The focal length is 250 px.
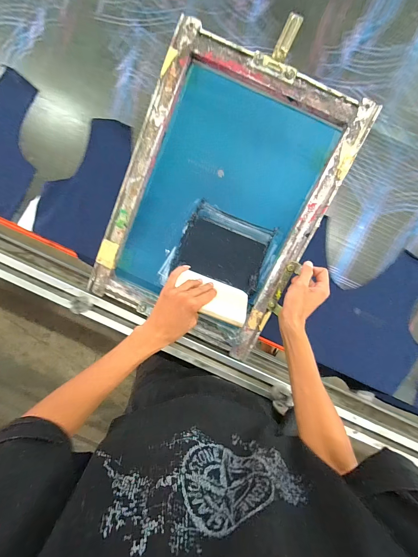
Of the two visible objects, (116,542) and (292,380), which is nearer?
(116,542)

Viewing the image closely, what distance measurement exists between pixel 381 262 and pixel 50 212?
2.558 feet

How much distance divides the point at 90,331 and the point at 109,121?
1.095 meters

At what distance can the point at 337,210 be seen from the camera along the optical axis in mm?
568

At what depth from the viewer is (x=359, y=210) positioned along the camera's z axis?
56.8cm

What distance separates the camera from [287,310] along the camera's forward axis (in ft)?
1.487

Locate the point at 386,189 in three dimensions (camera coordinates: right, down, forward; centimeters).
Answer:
(40.1, -20.0, 56.4)

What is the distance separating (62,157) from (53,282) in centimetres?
29.0

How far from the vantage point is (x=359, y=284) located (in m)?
0.574

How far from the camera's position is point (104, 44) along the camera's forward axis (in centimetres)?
56.7

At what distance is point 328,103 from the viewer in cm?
45.5

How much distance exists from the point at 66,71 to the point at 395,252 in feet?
2.823

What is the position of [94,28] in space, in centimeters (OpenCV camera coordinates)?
(-25.9, -56.6, 56.6)

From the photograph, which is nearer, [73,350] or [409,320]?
[409,320]

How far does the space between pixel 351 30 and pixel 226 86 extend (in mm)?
324

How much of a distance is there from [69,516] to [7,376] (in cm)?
152.4

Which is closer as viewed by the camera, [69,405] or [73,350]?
[69,405]

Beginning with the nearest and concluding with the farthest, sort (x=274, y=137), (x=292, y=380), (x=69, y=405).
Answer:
(x=69, y=405) → (x=292, y=380) → (x=274, y=137)

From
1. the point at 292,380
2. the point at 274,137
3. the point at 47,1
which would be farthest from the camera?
the point at 47,1

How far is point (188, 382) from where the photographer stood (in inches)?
20.95

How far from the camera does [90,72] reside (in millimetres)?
573

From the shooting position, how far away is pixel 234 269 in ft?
1.811

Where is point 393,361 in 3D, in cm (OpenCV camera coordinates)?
(44.3, 19.9, 60.1)
